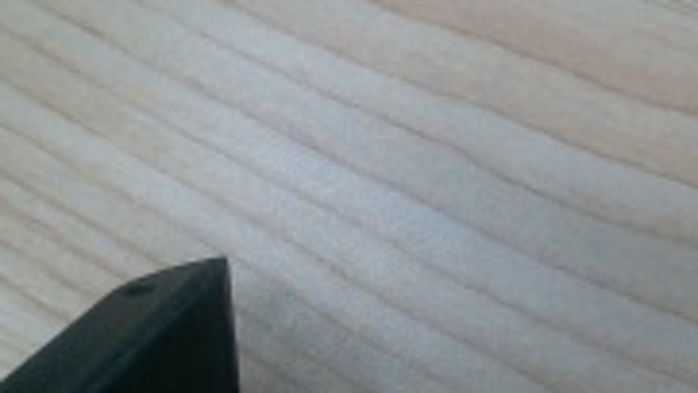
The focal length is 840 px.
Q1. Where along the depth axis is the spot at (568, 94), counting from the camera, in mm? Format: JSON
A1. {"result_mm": 122}

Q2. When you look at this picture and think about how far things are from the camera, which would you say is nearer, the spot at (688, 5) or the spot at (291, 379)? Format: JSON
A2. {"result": "spot at (291, 379)"}

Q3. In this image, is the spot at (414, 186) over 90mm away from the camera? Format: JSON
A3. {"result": true}

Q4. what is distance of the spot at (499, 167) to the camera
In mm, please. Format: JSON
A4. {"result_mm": 117}

